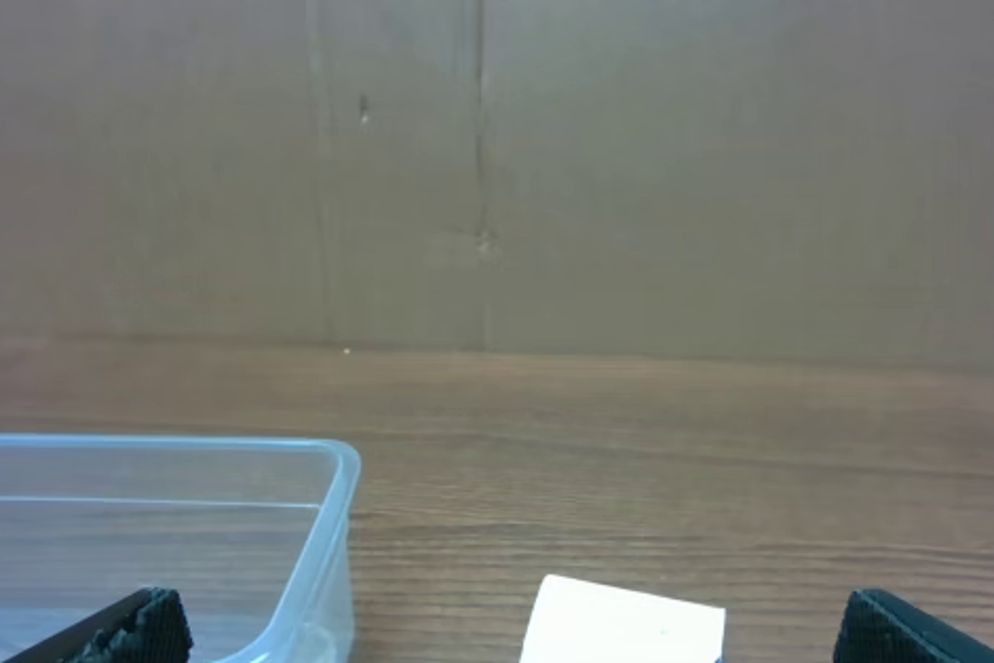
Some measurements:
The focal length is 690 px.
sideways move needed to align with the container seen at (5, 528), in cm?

The left/right gap between the gripper fingers and the container measures 27.5 centimetres left.

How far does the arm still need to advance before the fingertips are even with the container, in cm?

Looking down the gripper's axis, the fingertips are behind the container by 23.1 centimetres.

